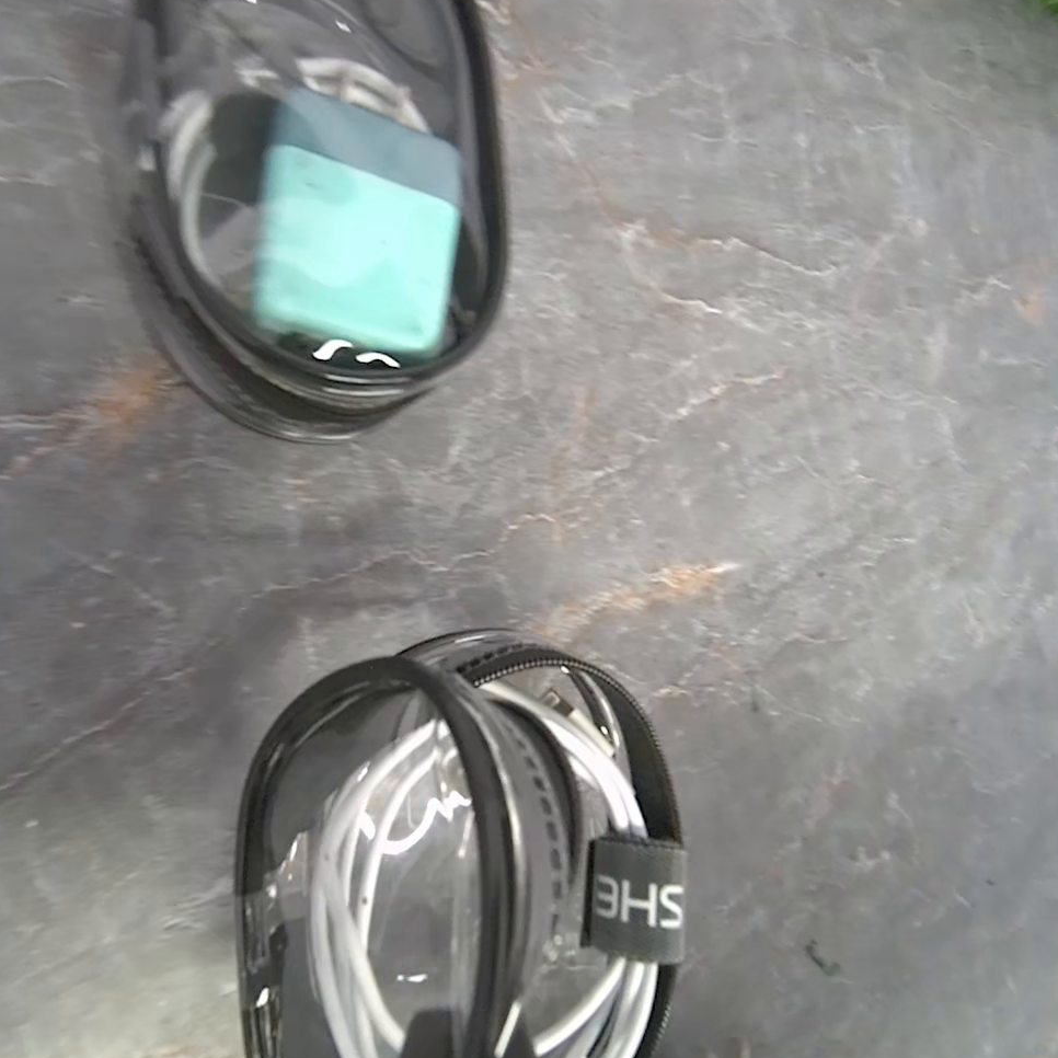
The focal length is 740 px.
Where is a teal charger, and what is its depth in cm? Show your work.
Location: (360, 180)
Edges: (341, 340), (373, 113)
Span in the image = √((373 − 341)² + (340 − 113)²) = 229 px
Real span ≈ 4.7 cm
Depth = focal length × real span ÷ span in the image = 740 × 4.7 ÷ 229 = 15.2 cm
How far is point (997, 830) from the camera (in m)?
0.307
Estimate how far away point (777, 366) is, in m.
0.256
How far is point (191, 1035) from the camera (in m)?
0.166
